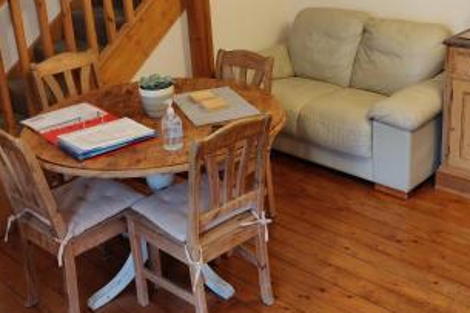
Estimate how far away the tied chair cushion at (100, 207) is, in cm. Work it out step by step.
Opposite edges: (67, 230), (141, 194)
Physical size ~ 33.4 cm
Size in the image = sqrt((141 - 67)**2 + (230 - 194)**2) = 82 px
Focal length ~ 590 px
Depth = focal length * physical size / size in the image = 590 * 33.4 / 82 = 240.3 cm
